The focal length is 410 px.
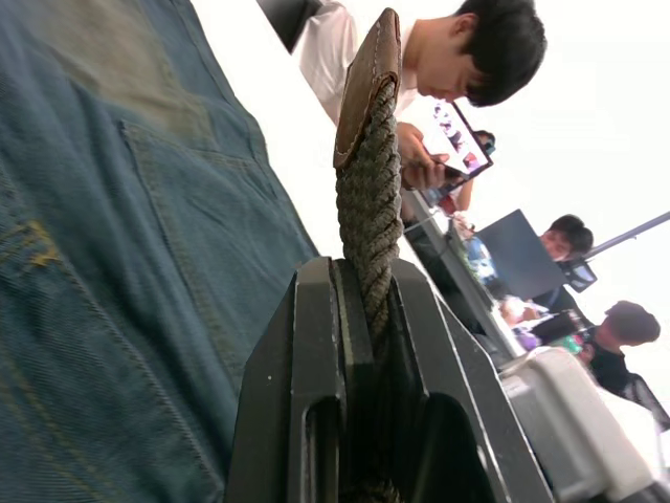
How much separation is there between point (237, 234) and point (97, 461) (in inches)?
8.32

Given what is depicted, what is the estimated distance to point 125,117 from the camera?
30.7 cm

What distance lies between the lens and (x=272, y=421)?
57mm

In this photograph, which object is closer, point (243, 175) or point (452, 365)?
point (452, 365)

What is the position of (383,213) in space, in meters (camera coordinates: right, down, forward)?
(0.009, -0.007, 0.077)

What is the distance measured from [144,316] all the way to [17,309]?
0.181ft

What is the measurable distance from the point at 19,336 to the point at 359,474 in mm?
158

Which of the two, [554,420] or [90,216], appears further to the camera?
[90,216]

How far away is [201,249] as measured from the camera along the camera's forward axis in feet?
0.957

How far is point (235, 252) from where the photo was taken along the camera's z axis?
0.331 metres

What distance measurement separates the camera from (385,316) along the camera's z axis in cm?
7.1

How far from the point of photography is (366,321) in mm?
71

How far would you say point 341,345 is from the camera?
0.213 feet

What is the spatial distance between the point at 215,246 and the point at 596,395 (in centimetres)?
25.6

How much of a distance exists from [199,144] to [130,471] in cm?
27.8

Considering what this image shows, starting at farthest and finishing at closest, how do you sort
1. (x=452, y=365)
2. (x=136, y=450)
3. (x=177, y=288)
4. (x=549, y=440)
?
(x=177, y=288) > (x=136, y=450) > (x=549, y=440) > (x=452, y=365)

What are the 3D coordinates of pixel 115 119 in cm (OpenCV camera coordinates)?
(-15.7, -9.4, 29.6)

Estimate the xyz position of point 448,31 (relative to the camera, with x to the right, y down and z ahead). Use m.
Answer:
(0.246, -0.465, 0.871)

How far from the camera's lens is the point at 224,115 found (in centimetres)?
44.6

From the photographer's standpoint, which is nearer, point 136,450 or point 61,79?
point 136,450

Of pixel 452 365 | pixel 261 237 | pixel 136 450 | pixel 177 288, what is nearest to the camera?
pixel 452 365

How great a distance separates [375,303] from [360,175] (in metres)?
0.028

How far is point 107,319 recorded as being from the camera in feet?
0.630
